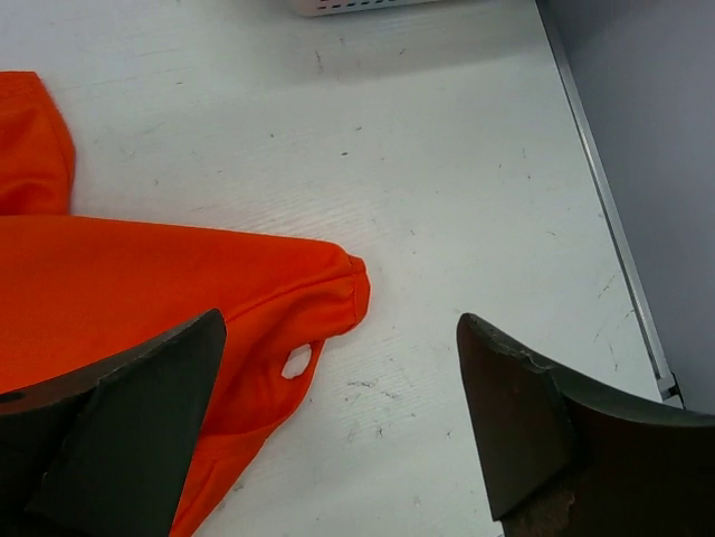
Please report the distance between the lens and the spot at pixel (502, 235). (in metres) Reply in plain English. The camera sees the spot at pixel (502, 235) at a depth of 0.332 metres.
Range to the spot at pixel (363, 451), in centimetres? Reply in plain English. The distance between the lens and the spot at pixel (363, 451) is 30.3 centimetres.
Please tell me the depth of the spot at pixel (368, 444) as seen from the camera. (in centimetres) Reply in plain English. From the viewpoint of this photo, the spot at pixel (368, 444) is 30.4 centimetres away.
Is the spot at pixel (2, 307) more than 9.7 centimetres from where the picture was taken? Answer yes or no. Yes.
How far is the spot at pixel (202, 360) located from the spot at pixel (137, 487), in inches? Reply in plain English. A string stretched from the spot at pixel (202, 360) to the spot at pixel (137, 487) would measure 1.7 inches.
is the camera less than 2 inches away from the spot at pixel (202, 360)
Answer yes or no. No.
